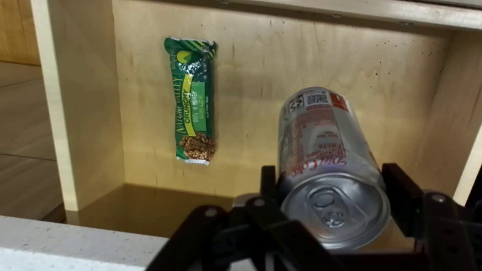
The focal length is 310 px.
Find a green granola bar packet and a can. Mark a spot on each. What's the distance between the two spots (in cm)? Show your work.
Green granola bar packet: at (192, 52), depth ~ 30.2 cm
Can: at (331, 186), depth ~ 14.8 cm
Gap across the image ~ 15.5 cm
Depth gap = 30.2 - 14.8 = 15.4 cm
Straight-line distance = sqrt(gap across the image**2 + depth gap**2) = sqrt(15.5**2 + 15.4**2) = 21.8 cm
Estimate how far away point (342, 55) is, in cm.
31.4
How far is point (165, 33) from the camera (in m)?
0.314
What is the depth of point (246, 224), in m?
0.118
